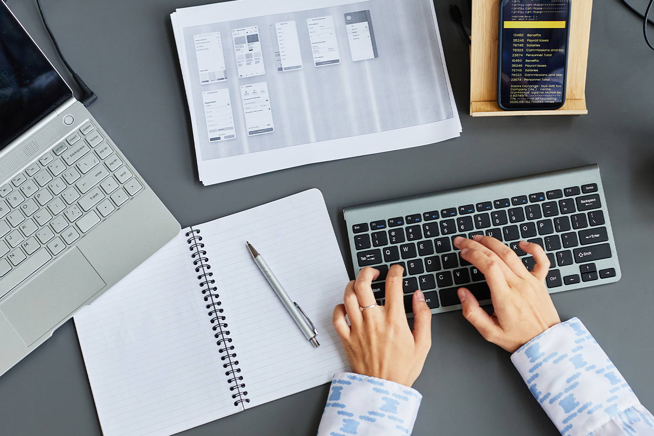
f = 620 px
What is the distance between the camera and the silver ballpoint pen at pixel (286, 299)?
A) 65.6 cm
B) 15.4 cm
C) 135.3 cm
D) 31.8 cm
A)
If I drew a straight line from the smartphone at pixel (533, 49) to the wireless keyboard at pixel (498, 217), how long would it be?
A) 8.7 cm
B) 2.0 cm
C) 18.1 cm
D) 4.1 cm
C)
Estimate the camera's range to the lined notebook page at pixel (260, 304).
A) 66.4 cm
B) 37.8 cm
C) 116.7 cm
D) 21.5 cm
A)
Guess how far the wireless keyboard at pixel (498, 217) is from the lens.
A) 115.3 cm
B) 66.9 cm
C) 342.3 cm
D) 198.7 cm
B)
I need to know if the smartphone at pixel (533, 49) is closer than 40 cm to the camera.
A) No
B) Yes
A)
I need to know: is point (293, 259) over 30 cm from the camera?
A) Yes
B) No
A)
